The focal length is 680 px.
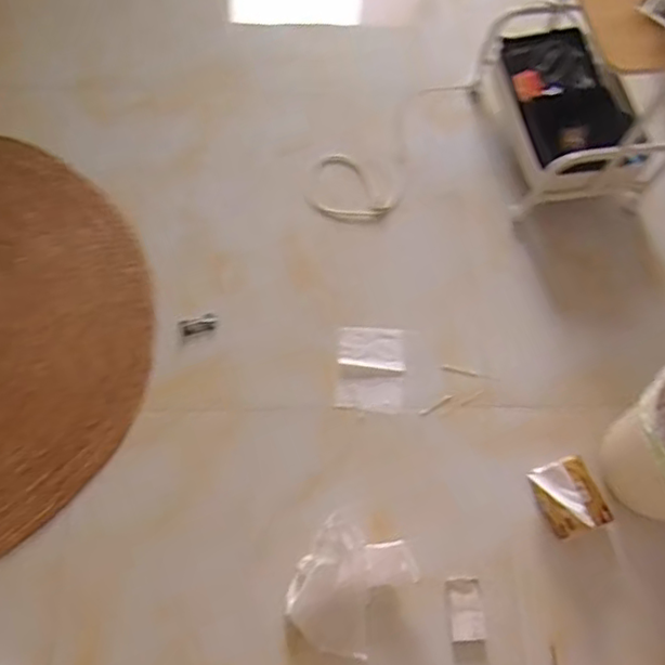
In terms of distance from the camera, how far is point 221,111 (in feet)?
5.595

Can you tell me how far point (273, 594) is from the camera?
46.90 inches

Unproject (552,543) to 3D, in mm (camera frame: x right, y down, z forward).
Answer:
(390, 373, 1201)

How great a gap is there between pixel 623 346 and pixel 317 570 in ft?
2.553

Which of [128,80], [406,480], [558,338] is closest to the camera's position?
[406,480]

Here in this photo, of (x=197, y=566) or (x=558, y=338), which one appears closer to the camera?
(x=197, y=566)

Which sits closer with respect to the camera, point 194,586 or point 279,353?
point 194,586

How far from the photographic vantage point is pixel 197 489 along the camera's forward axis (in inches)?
48.56

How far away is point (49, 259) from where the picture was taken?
4.561 ft

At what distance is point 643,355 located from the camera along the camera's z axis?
1401 millimetres

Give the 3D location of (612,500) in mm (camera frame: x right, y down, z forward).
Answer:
(522, 314, 1264)

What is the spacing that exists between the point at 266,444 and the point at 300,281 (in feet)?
1.144

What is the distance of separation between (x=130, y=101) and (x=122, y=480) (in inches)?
37.06

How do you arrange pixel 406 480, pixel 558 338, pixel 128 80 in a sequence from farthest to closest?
pixel 128 80
pixel 558 338
pixel 406 480

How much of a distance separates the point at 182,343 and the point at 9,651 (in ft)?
1.960

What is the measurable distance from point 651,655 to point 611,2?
3.612 ft

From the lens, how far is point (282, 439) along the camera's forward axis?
129.0 centimetres

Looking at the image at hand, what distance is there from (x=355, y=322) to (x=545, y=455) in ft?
1.474

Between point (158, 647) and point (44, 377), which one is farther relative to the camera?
point (44, 377)

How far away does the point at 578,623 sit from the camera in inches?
45.69

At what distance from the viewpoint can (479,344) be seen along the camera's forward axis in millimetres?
1381

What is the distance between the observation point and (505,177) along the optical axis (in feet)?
5.040

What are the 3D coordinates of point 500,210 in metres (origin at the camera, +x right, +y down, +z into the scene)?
(0.373, -0.270, 1.504)
